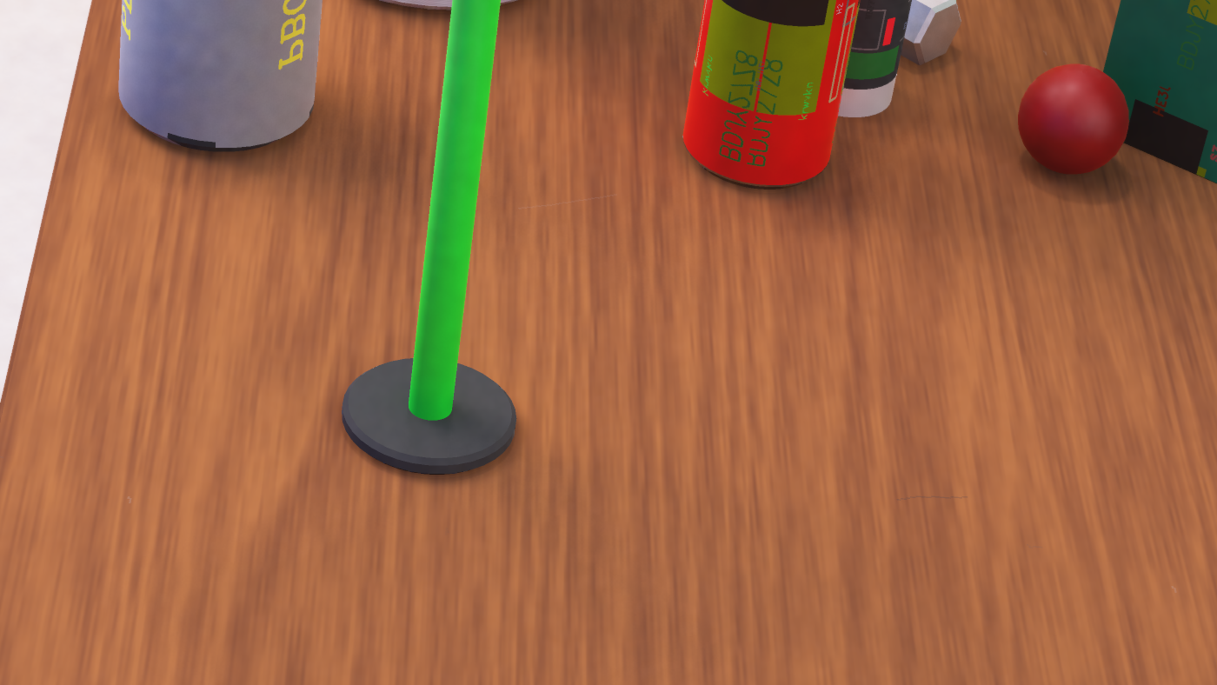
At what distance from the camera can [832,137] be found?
1.42 meters

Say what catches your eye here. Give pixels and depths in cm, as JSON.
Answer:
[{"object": "ball", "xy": [1073, 119], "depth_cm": 142.4}]

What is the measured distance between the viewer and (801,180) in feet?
4.64

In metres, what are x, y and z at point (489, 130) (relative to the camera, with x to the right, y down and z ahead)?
(-0.052, -0.094, 1.427)

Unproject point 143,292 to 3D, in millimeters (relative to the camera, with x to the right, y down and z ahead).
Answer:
(-187, -20, 1298)

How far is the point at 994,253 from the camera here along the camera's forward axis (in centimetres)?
139.7

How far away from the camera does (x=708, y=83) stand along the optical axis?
139.6cm

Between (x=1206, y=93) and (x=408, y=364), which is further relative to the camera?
(x=1206, y=93)

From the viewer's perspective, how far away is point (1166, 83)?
145.8cm

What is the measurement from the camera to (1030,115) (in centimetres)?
143.6

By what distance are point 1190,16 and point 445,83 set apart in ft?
1.39

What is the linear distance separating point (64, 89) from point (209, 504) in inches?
71.98

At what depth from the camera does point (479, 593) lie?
3.850ft

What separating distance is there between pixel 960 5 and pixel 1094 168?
0.530ft

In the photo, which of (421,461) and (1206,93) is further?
(1206,93)

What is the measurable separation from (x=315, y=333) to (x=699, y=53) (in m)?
0.23

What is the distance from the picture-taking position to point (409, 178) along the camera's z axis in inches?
54.66

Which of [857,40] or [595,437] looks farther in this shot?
[857,40]
